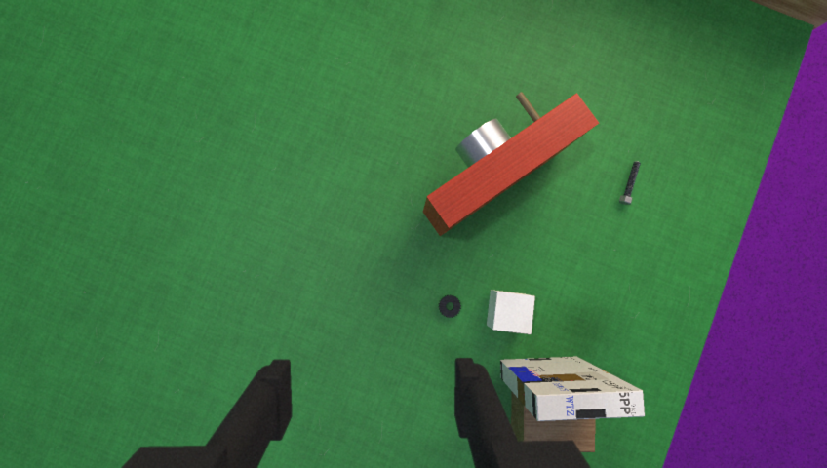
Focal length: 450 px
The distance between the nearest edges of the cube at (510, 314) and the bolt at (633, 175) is 15 centimeters.
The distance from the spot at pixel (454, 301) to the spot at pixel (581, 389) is 17 centimeters.
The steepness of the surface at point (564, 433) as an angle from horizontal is 0 degrees.
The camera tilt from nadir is 4 degrees.
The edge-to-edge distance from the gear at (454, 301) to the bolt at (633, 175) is 22 centimeters.
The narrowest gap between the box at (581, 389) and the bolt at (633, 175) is 18 centimeters.
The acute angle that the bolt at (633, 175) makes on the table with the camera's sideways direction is 71 degrees.
